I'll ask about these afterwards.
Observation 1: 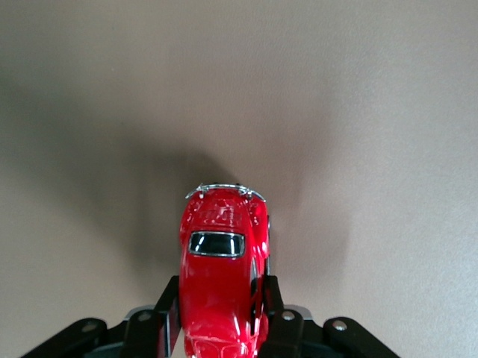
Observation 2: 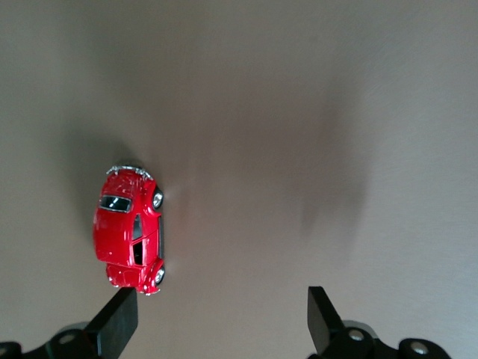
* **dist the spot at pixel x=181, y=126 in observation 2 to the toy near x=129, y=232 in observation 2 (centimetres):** 8.7
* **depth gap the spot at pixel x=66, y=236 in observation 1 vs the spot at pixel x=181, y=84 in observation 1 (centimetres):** 3.1
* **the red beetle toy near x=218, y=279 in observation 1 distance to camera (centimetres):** 12.6
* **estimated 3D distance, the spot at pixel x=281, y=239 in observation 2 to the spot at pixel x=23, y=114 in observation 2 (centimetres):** 24.4
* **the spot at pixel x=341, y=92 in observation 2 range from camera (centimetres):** 18.1
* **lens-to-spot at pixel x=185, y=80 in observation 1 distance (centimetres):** 14.1
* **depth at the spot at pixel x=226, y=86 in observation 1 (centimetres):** 13.8
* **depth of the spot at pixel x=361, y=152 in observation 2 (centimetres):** 18.7
